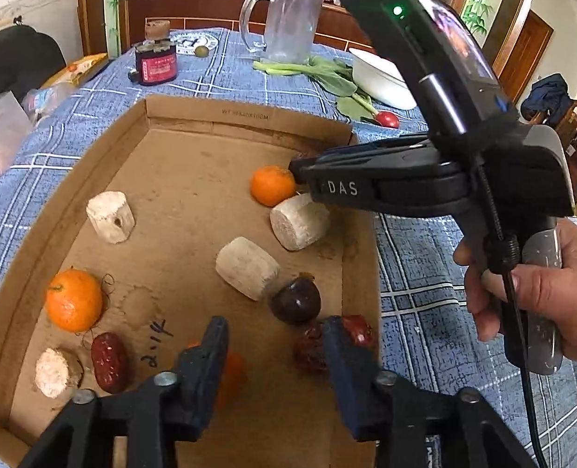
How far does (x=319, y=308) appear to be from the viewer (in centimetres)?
16.2

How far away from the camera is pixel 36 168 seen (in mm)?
189

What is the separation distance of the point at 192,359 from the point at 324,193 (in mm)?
89

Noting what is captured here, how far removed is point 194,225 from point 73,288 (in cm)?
9.4

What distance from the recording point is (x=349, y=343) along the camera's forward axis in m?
0.095

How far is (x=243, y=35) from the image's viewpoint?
0.348 metres

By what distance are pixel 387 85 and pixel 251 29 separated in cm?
71.0

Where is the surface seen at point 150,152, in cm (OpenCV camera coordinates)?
(-12.4, -7.5, 23.1)

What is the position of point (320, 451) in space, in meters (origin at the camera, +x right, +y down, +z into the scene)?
(0.018, 0.114, 0.118)

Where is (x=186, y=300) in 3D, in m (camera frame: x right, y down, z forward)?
(-0.059, 0.039, 0.155)

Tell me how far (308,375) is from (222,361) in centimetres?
6.6

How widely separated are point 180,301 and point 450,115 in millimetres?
161

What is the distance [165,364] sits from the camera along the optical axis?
130 mm

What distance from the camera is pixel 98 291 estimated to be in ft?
0.436

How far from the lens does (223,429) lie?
4.60 inches

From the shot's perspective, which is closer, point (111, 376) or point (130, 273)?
point (111, 376)

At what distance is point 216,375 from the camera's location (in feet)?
0.286

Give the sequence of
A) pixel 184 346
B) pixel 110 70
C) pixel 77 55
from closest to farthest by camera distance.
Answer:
1. pixel 184 346
2. pixel 110 70
3. pixel 77 55

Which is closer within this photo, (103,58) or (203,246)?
(203,246)

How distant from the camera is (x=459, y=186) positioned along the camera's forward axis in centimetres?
8.4

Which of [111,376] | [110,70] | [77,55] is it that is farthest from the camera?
[77,55]

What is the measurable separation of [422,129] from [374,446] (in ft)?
1.322

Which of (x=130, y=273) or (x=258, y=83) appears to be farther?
(x=258, y=83)
